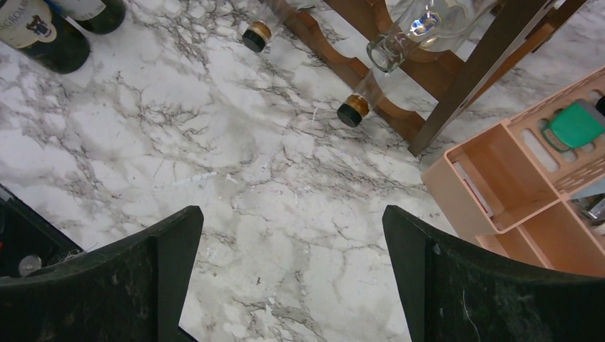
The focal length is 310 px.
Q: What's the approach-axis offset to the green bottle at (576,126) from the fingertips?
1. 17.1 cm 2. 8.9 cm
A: 1.
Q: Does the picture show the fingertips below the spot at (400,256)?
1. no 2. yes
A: 1.
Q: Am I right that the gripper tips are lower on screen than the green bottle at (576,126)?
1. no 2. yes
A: 2.
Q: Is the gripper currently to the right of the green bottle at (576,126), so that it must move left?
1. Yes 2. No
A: 2.
